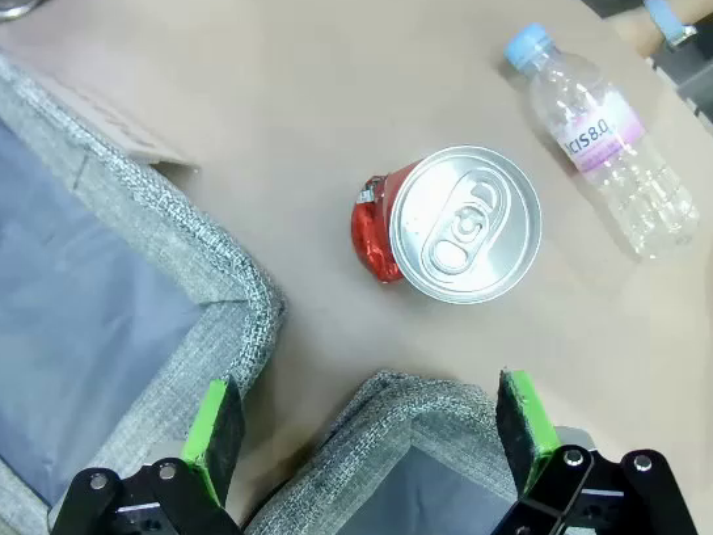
1. Check which of the spot at (344, 214) and the spot at (593, 58) is farther from the camera.
the spot at (593, 58)
2. What is the distance between the camera and the spot at (401, 125)? Roughly is fine.
about 28 cm
3. For this image, determine the depth of the spot at (644, 186). Roughly is fine.
about 26 cm
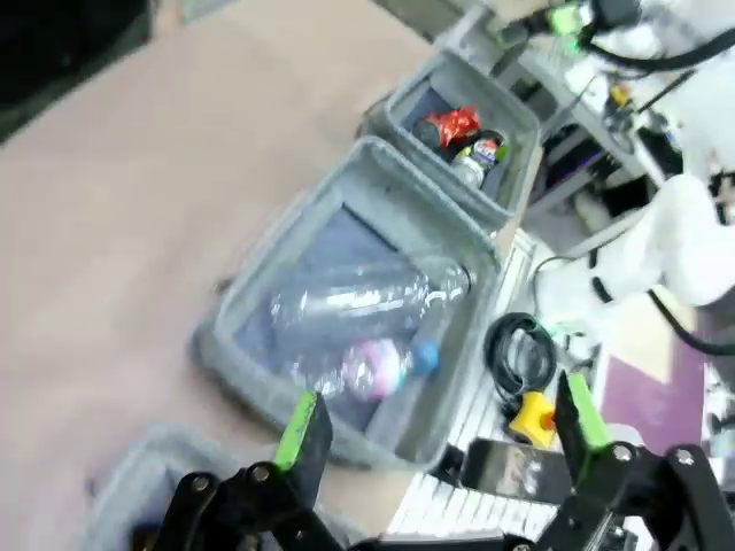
4. Check which of the spot at (348, 198) and the spot at (581, 444) is farther from the camera.
the spot at (348, 198)
5. What is the distance between the camera and the spot at (136, 107)? Roughly is fine.
about 42 cm
6. For this image, determine the depth of the spot at (689, 238). Roughly is fine.
about 49 cm
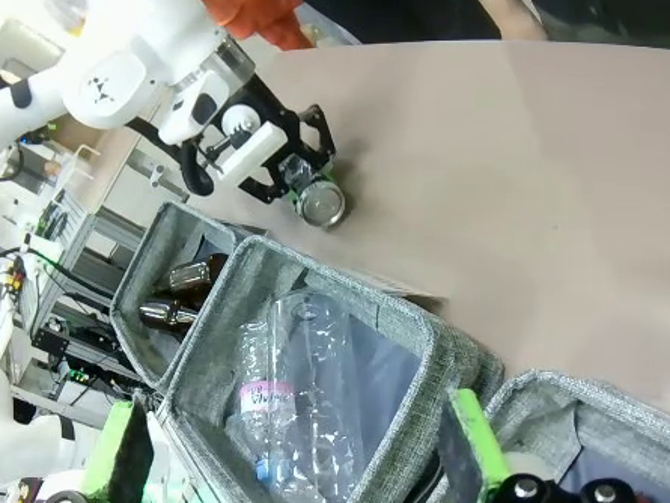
7. Check which of the spot at (91, 353) and the spot at (658, 342) is farther from the camera.
the spot at (91, 353)
8. What is the distance between the camera and the spot at (547, 315)? Roughly is fine.
about 41 cm
9. For this image, determine the depth of the spot at (303, 163). Roughly is fine.
about 63 cm
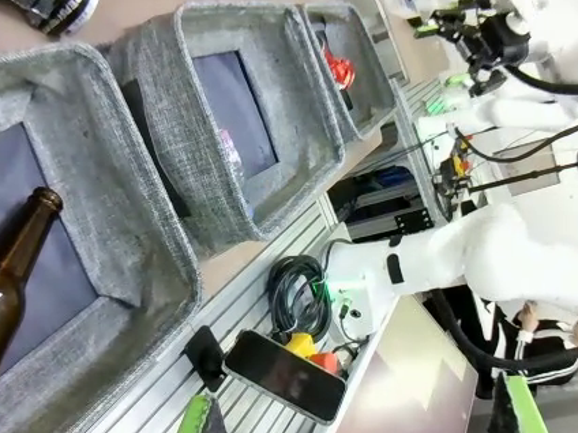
10. Check which of the spot at (195, 279) and the spot at (500, 188) is farther from the camera.
the spot at (500, 188)
11. What is the distance between the camera and the spot at (26, 332)? Roughly is fine.
about 32 cm
12. For this image, determine the depth of the spot at (79, 125). Roughly is fine.
about 36 cm
